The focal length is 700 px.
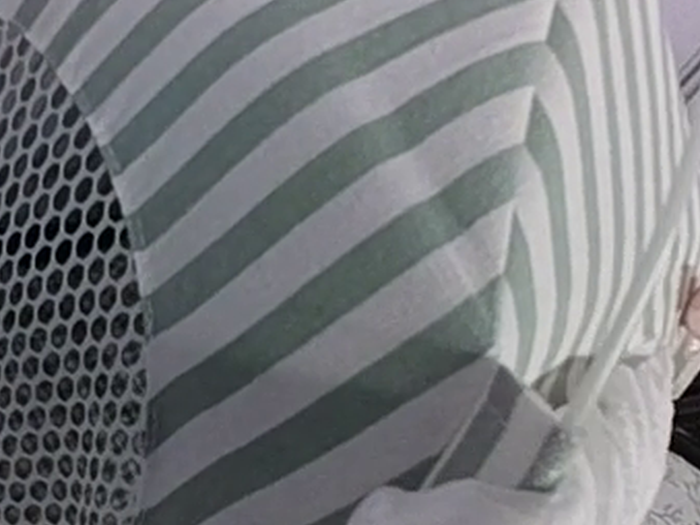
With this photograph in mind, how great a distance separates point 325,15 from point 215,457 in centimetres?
8.8

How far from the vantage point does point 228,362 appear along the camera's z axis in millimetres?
132

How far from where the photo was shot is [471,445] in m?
0.109

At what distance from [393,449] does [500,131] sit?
58 millimetres

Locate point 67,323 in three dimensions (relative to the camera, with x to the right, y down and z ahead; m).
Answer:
(-0.066, 0.014, 0.155)

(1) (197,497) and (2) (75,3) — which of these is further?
(2) (75,3)

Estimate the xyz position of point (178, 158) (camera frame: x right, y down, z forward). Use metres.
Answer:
(-0.034, -0.021, 0.138)

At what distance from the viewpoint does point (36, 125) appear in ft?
0.526

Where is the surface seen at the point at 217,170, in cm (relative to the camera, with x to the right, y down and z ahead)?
(-2.6, -1.8, 13.4)

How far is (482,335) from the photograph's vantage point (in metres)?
0.113

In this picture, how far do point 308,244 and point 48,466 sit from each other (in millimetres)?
95

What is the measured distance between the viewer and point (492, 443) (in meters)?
0.108

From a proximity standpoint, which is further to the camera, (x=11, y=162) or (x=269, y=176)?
(x=11, y=162)

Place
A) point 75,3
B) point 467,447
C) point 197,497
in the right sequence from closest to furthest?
1. point 467,447
2. point 197,497
3. point 75,3

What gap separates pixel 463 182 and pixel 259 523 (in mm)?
71

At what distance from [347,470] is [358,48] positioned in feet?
0.250

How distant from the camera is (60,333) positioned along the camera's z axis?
159mm

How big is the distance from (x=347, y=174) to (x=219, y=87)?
34 millimetres

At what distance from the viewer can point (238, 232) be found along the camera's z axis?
13.2 cm

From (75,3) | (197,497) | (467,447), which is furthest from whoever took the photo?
(75,3)

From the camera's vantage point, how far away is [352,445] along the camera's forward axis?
118 millimetres

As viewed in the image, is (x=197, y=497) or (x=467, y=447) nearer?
(x=467, y=447)

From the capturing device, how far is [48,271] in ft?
0.517
